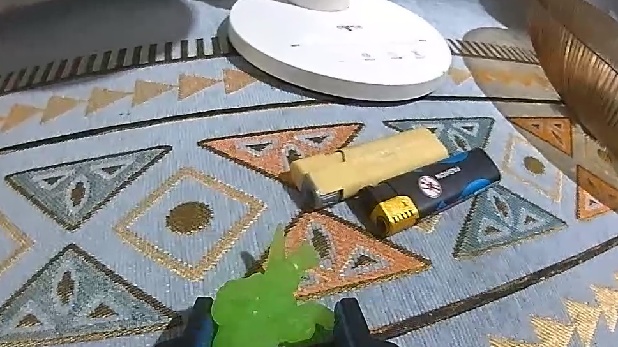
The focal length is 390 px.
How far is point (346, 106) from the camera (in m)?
0.214
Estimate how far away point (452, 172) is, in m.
0.171
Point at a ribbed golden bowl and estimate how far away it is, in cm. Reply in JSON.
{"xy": [598, 82], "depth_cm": 17.6}
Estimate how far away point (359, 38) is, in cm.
23.6
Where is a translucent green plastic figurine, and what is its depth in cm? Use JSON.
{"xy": [258, 316], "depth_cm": 12.3}
